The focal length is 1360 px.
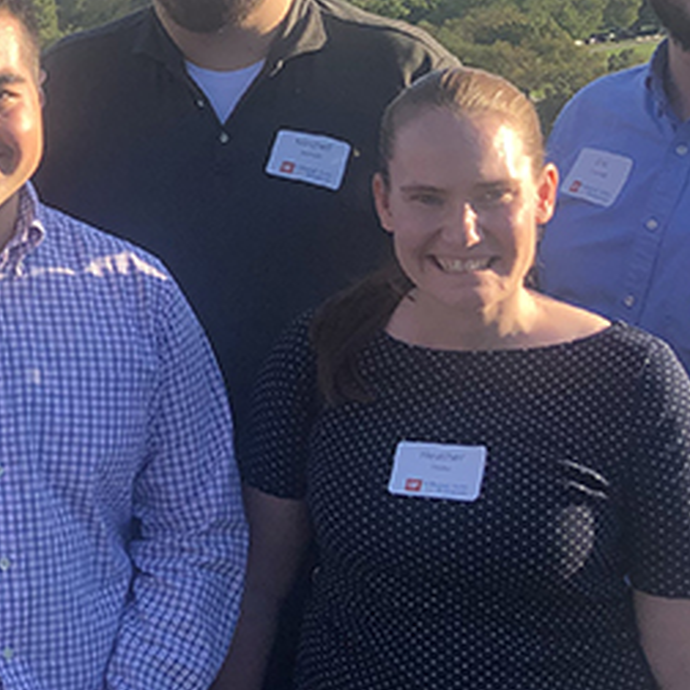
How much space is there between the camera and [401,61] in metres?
3.09

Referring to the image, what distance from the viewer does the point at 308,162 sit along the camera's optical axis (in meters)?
2.96

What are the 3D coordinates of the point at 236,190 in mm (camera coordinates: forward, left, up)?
(2955, 236, 337)

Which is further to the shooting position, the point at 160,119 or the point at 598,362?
the point at 160,119

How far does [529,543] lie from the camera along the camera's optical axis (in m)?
2.01

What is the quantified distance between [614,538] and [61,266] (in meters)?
0.96

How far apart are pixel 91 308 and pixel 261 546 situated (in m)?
0.50

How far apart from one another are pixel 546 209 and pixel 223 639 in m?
0.88

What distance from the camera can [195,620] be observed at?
224cm

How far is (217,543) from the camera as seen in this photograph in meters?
2.28

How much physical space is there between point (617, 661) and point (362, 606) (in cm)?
38

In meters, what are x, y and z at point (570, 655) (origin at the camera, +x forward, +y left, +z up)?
(2.08, -0.32, -0.45)

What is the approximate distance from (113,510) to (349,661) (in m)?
0.45

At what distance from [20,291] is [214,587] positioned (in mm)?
586

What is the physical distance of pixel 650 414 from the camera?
6.69 feet

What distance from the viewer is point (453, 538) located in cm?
203

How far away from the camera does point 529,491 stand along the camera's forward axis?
202cm

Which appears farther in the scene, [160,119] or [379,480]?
[160,119]

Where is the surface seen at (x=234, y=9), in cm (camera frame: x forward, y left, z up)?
(296, 24, 74)

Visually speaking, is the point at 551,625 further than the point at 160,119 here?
No

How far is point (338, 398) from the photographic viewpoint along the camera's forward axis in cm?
217
